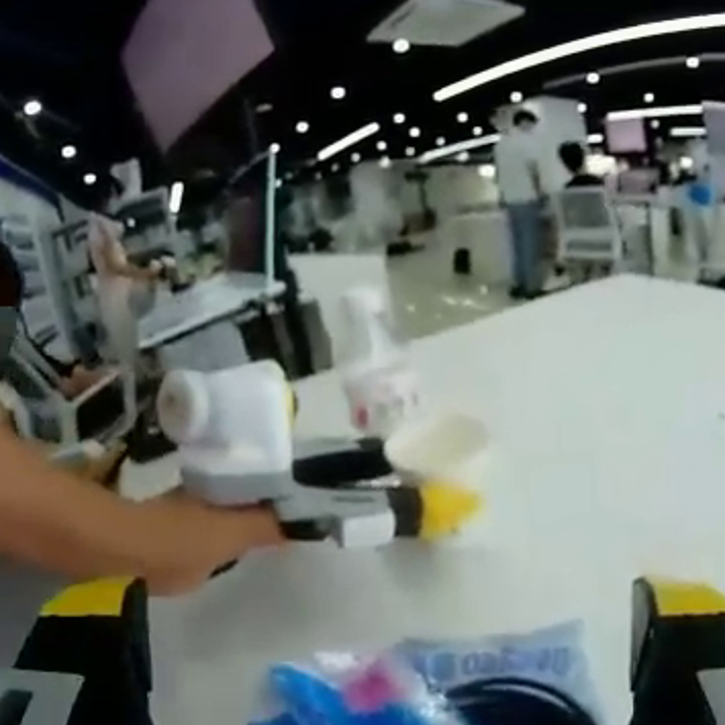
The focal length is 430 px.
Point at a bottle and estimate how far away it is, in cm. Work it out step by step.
Pixel: (382, 389)
Endpoints: (340, 370), (405, 353)
Span in the image = √((405 - 340)² + (370 - 353)²) = 67 px
Physical span ≈ 5.3 cm
Distance from the camera = focal length · physical span / span in the image = 430 · 5.3 / 67 = 34.0 cm
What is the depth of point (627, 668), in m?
0.179
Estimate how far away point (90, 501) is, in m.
0.190
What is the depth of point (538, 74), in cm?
397.6
